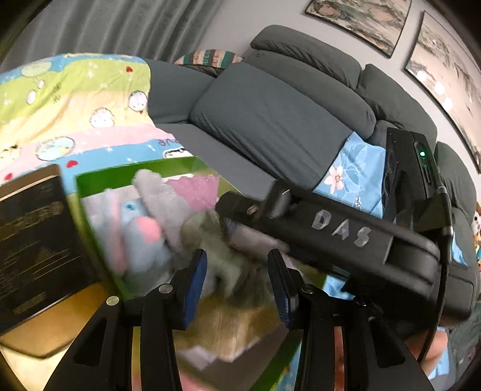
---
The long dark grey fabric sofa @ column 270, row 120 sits 56.7 centimeters from the camera.
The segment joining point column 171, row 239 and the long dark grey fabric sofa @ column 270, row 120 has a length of 55.6 centimeters.
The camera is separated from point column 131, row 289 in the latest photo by 11.4 centimeters.
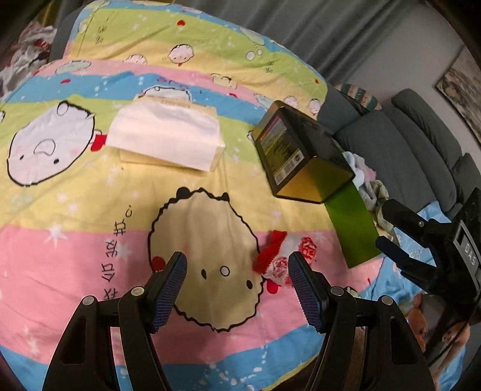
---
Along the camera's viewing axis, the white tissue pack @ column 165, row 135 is 16.3 centimeters out.
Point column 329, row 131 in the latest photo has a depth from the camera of 80.3 centimeters.
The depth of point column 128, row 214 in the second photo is 15.1 centimeters.
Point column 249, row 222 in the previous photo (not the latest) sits 10.0 centimeters from the camera.
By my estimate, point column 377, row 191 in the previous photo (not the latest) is 50.7 centimeters from the camera.
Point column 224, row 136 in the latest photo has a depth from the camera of 28.8 centimeters.
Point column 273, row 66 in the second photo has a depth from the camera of 49.3 centimeters.
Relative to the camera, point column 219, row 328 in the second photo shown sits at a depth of 13.0 centimeters.
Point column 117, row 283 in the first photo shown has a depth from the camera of 9.5 centimeters.
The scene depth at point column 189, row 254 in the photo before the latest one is 13.5 centimeters.
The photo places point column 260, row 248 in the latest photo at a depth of 20.1 centimeters.
